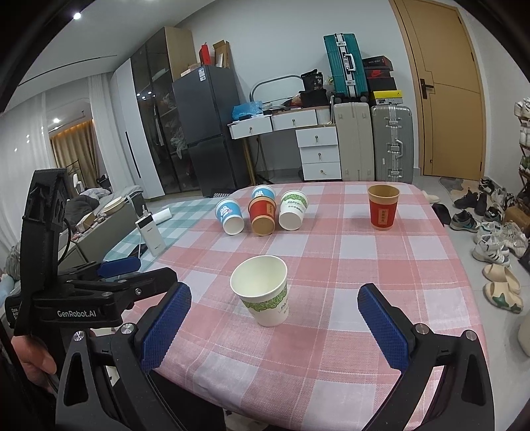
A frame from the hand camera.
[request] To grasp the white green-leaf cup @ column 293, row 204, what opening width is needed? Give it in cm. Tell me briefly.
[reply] Probably around 6.0 cm.
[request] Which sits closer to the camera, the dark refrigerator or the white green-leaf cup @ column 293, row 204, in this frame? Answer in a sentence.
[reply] The white green-leaf cup is the nearer one.
